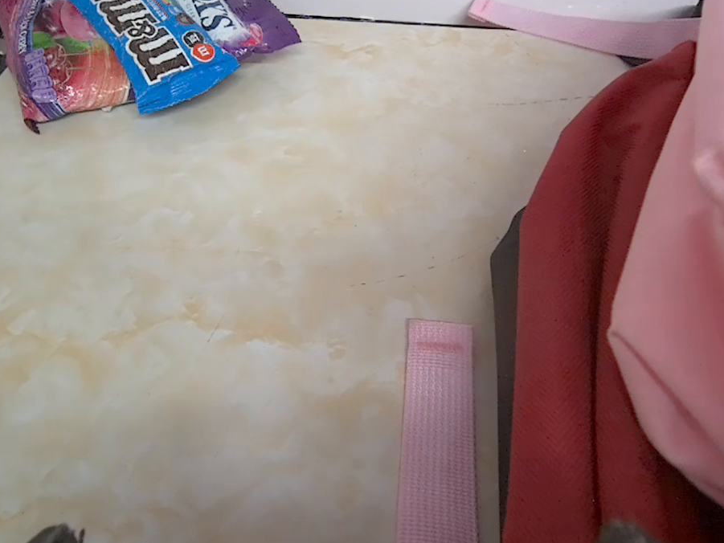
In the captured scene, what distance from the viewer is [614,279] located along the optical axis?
0.16 m

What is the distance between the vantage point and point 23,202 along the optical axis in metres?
0.26

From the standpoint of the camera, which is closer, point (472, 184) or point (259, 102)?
point (472, 184)

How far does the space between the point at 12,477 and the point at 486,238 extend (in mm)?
211

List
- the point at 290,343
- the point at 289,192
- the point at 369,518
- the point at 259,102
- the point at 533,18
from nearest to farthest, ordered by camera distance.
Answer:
the point at 369,518 < the point at 290,343 < the point at 289,192 < the point at 259,102 < the point at 533,18

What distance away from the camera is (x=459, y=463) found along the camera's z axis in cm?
18.9

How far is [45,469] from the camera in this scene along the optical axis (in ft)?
0.59

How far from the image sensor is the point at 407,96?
0.34 m

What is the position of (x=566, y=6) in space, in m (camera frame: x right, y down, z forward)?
(0.156, -0.191, 0.420)

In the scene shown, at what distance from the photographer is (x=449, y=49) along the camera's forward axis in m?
0.38

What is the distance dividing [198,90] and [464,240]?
0.17 metres

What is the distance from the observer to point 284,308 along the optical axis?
227mm

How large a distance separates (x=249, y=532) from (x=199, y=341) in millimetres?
74

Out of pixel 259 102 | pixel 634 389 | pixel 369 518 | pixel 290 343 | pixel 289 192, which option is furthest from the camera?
pixel 259 102

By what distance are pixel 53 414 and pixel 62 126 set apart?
0.586ft

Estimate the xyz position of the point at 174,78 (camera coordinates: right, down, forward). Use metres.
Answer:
(-0.106, -0.102, 0.294)

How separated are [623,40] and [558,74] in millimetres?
66

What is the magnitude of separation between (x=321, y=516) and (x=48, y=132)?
25.3cm

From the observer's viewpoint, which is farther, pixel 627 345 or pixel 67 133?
pixel 67 133

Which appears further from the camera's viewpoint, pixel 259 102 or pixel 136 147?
pixel 259 102

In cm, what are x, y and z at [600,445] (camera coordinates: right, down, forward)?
(5.6, 3.9, 13.3)

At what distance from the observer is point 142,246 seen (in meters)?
0.25

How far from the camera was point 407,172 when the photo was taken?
29.0 cm
